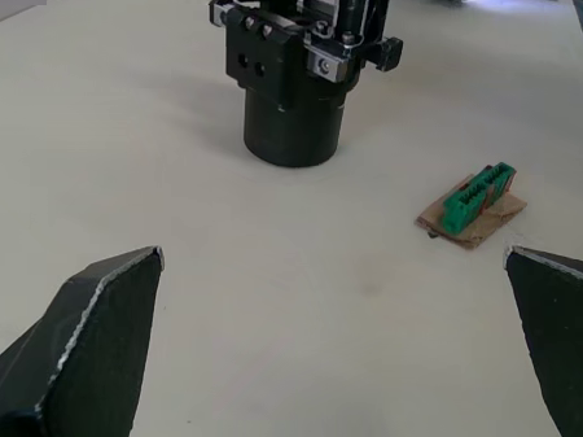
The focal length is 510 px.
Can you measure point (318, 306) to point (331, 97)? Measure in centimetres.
10

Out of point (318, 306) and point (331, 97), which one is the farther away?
point (331, 97)

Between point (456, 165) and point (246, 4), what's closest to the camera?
point (246, 4)

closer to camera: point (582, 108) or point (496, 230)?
point (496, 230)

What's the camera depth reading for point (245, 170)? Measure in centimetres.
24

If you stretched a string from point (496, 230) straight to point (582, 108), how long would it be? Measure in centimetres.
15

